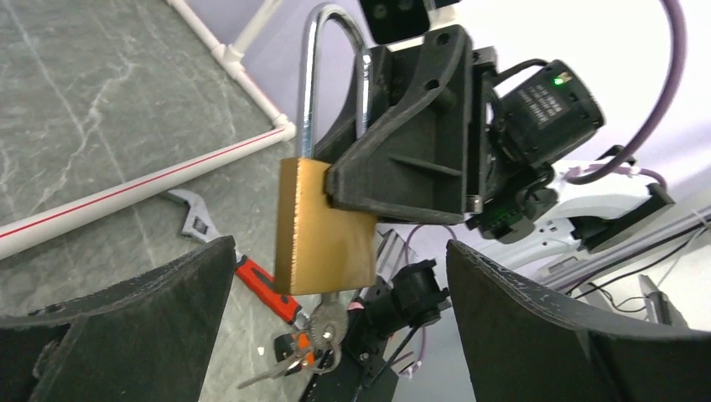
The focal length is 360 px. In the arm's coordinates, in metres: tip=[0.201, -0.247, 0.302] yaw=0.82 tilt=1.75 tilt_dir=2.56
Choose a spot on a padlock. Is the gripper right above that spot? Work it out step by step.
Padlock: pixel (324, 260)
Where the gripper would land: (339, 245)
Error right in the picture ≈ -0.012 m
Error up in the picture ≈ -0.021 m
Picture right, in the arm's axes = (cos(yaw), sin(yaw)) = (cos(0.82), sin(0.82)) = (0.682, 0.731)
Picture up, in the arm's axes = (-sin(yaw), cos(yaw)) = (-0.731, 0.682)
Move = error right · picture right + error up · picture up = -0.012 · (0.682, 0.731) + (-0.021) · (-0.731, 0.682) = (0.007, -0.023) m
Target = tip + move = (0.201, -0.247) + (0.007, -0.023) = (0.208, -0.270) m
Distance to move = √(0.007² + (-0.023)²) = 0.024 m
Lined up (within 0.02 m)? 0.024 ≥ 0.02, so no
